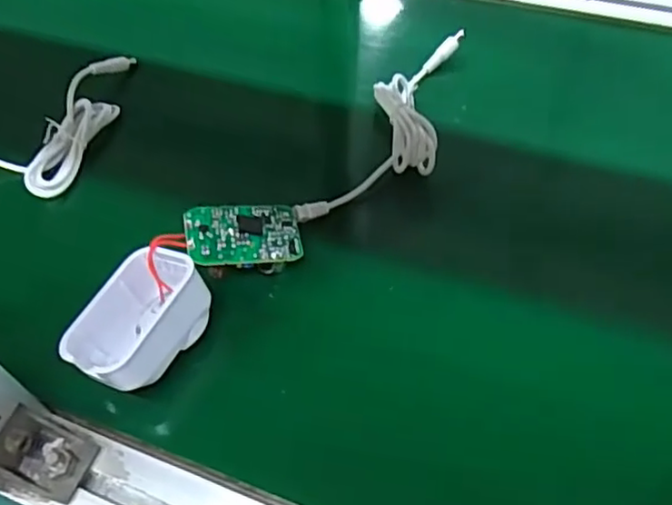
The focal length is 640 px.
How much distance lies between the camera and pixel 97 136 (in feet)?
1.438

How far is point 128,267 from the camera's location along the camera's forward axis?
13.06 inches

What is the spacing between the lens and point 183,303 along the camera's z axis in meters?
0.312

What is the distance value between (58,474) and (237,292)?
0.412ft

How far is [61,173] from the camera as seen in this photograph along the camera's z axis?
16.03 inches

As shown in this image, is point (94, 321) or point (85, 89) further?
point (85, 89)

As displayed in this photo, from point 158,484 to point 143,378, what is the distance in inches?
1.93

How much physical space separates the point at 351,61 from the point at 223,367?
33.7cm

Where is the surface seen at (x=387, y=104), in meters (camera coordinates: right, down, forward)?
(0.033, -0.095, 0.415)

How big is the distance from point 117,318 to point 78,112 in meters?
0.174

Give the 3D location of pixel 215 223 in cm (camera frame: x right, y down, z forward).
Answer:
(-6.5, -1.6, 34.8)

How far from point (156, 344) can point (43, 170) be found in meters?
0.171

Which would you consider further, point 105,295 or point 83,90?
point 83,90

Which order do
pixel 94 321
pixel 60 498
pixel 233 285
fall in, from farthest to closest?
pixel 233 285, pixel 94 321, pixel 60 498

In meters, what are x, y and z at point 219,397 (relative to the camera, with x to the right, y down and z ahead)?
(-0.065, 0.081, 0.356)

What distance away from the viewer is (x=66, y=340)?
30.7 cm

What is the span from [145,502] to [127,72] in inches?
12.38

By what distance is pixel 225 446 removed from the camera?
0.357m

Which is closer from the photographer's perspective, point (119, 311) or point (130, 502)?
point (130, 502)

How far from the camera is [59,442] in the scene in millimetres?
298

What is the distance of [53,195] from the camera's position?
400 millimetres

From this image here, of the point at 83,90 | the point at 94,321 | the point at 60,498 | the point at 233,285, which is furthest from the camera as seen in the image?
the point at 83,90

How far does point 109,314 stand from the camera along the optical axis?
1.074 feet
